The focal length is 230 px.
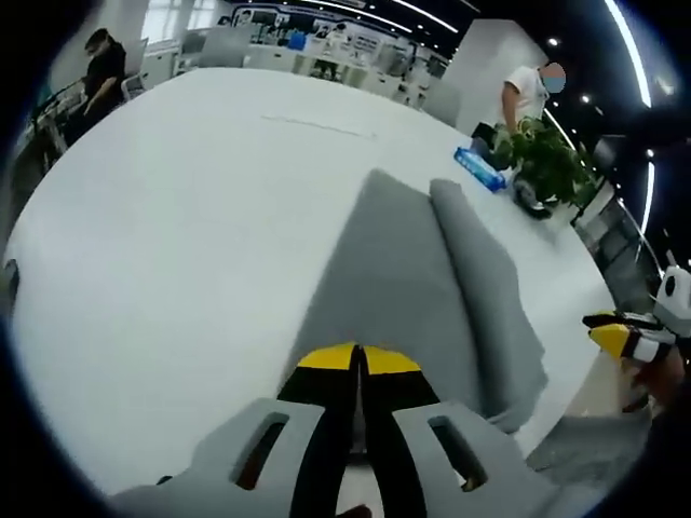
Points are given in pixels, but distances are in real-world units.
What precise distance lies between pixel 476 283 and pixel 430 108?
2.106 metres

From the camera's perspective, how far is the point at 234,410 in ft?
0.333

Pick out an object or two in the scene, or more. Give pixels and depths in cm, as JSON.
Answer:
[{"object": "grey towel", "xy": [410, 270], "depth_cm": 22.8}, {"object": "white table", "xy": [162, 248], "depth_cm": 14.6}]

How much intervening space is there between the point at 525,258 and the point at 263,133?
1.736ft

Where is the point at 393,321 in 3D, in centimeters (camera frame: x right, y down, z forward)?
(3.3, 5.9, 18.4)

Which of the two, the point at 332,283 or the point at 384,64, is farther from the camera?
the point at 384,64

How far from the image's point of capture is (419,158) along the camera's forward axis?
458mm

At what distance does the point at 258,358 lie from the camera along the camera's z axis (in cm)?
13.0

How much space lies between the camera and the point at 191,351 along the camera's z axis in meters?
0.113

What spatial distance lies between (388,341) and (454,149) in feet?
2.322

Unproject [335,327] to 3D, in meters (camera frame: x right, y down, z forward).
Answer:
(-0.014, 0.058, 0.164)

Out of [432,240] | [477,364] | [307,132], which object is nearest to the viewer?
[477,364]

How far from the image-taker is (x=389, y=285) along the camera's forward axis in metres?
0.207

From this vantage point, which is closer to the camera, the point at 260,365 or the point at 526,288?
the point at 260,365

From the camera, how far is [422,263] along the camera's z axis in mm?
240

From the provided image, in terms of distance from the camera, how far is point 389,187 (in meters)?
0.320

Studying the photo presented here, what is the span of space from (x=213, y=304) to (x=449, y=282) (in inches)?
9.02

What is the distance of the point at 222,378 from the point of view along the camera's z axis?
11.2 cm
